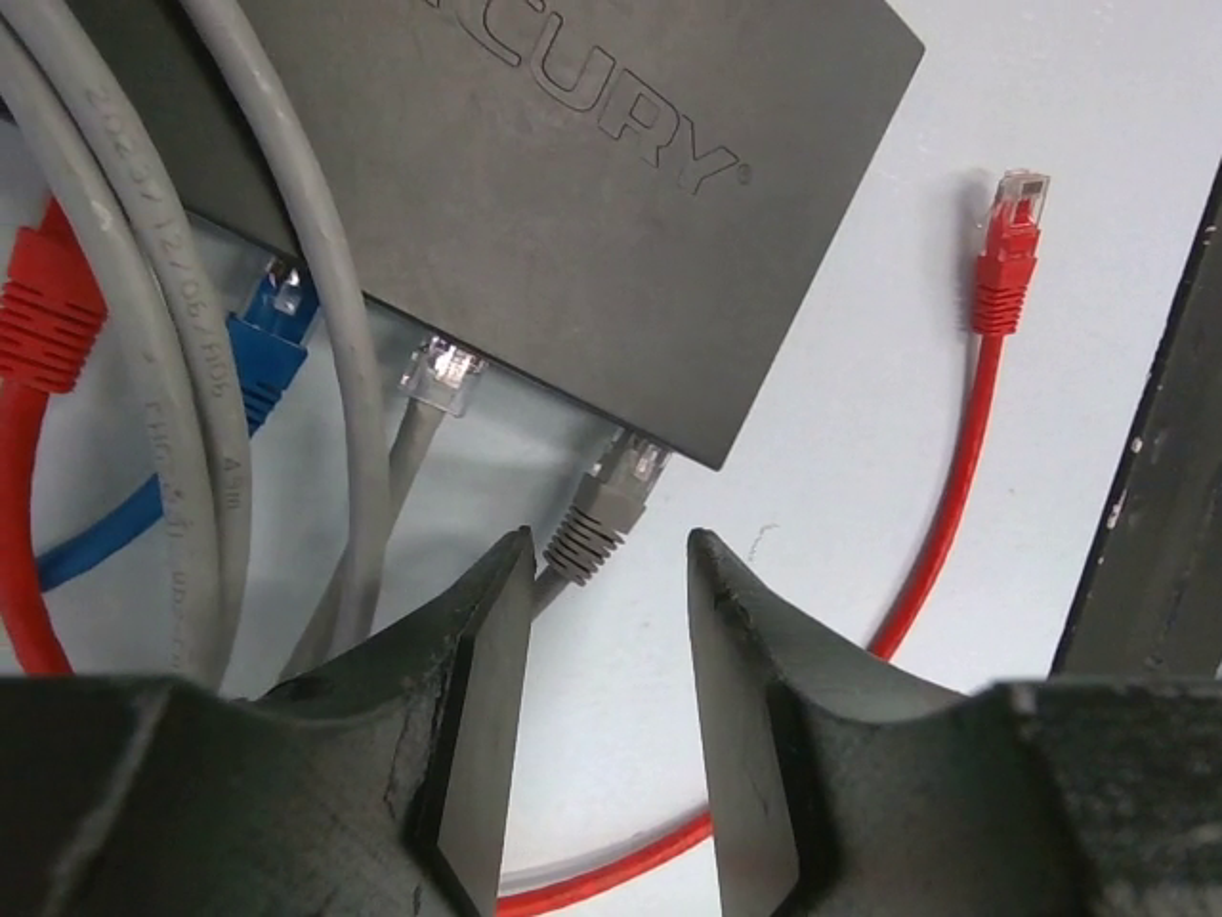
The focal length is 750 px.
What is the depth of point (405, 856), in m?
0.067
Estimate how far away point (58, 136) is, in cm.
9.3
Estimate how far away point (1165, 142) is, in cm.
23.7
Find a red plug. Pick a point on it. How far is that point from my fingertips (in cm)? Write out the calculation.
Where the fingertips would meet: pixel (608, 553), depth ≈ 14.9 cm
Red plug: pixel (1007, 258), depth ≈ 20.2 cm
Forward = object depth − fingertip depth = 20.2 − 14.9 = 5.3 cm
Right of the fingertips ≈ 10.8 cm
Down from the fingertips ≈ -7.4 cm
Distance = √(forward² + right² + down²) = √(5.3² + 10.8² + (-7.4)²) = 14.1 cm
